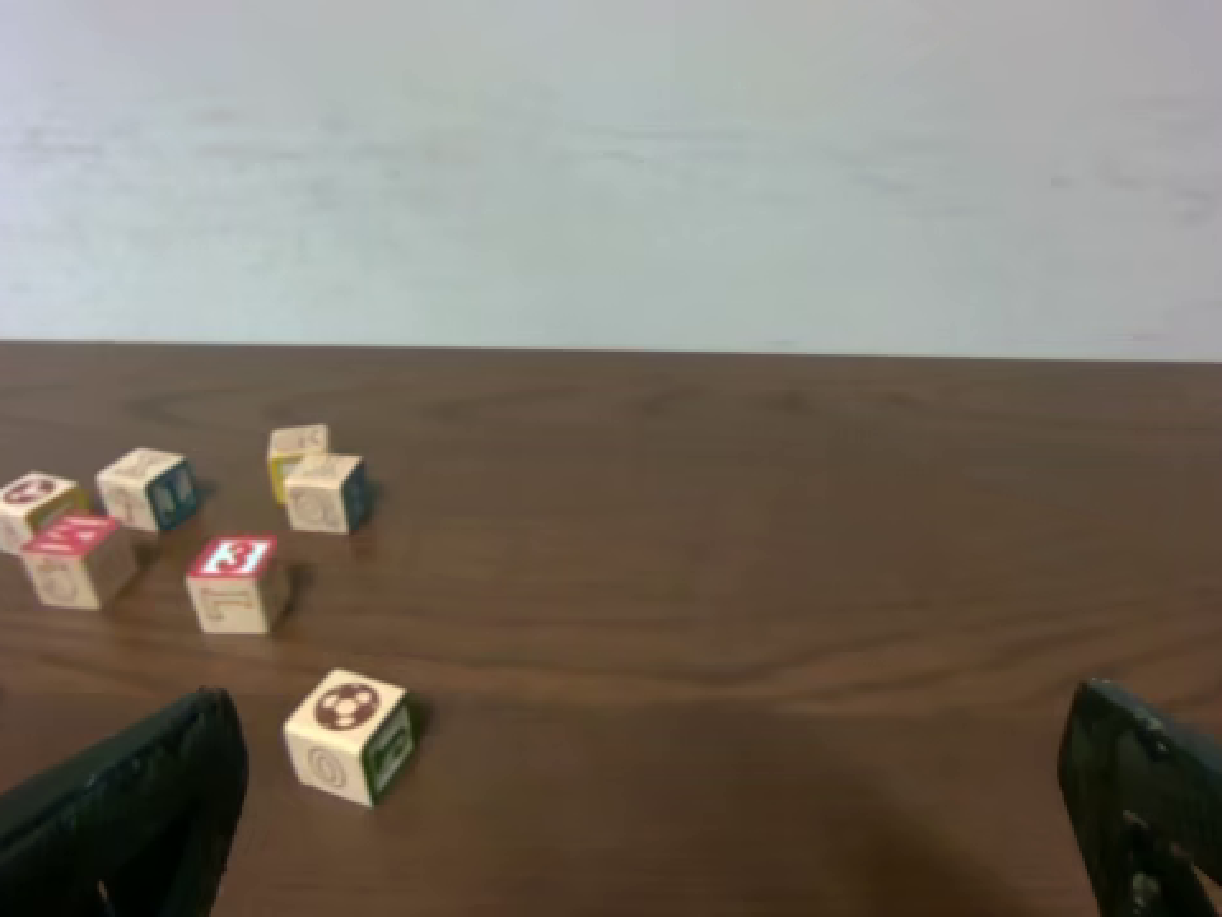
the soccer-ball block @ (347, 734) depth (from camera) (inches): 10.6
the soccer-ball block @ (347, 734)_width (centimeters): 4.2
